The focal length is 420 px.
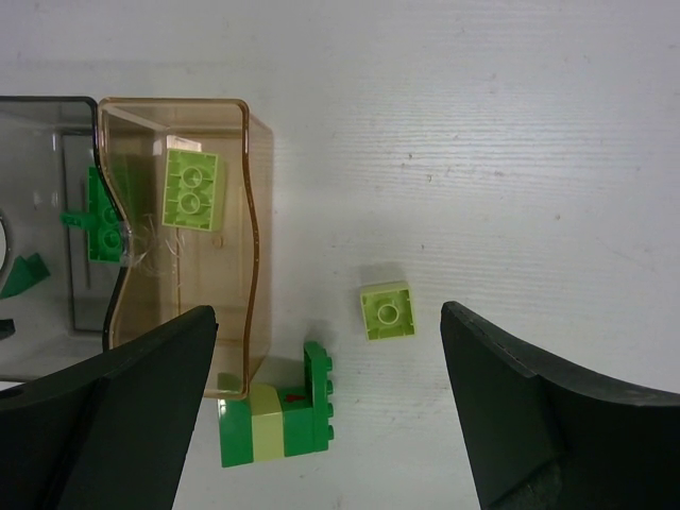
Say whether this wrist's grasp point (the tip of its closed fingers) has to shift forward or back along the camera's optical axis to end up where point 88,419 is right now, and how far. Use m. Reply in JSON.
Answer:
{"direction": "back", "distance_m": 0.073}

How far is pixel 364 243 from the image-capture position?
0.909ft

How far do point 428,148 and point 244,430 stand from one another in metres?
0.21

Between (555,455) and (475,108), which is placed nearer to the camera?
(555,455)

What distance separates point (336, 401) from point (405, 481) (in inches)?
3.09

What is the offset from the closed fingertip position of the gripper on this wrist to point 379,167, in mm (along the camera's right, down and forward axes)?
(29, -77, 120)

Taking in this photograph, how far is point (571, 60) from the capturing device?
251 mm

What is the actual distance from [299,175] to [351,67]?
7.5cm

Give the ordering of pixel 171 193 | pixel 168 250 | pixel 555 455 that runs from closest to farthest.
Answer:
pixel 555 455, pixel 171 193, pixel 168 250

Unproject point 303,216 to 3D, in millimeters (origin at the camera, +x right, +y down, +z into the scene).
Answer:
(-26, -28, 278)

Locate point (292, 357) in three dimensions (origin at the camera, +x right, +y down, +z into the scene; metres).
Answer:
(-0.034, 0.069, 0.293)

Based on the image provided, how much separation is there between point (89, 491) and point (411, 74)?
0.26m

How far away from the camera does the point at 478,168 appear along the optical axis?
0.26 metres

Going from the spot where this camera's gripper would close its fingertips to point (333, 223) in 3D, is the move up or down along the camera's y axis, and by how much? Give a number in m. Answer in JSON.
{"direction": "up", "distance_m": 0.042}

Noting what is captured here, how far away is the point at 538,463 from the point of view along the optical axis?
75 mm

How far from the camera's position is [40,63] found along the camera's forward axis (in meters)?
0.28

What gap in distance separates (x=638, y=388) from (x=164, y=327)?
11.3 cm

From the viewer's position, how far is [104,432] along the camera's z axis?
8.1cm

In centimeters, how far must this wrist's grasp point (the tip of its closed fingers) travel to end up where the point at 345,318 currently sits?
13.9

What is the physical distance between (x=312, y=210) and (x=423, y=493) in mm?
217

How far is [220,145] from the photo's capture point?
0.902 feet

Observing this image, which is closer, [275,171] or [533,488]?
[533,488]

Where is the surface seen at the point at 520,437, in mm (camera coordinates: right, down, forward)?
(35, 36, 83)

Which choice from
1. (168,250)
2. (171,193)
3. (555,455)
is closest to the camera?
(555,455)

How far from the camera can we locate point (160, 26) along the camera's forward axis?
26.8cm

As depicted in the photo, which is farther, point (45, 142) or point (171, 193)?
point (45, 142)

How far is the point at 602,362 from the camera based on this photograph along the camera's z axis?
27.6 cm
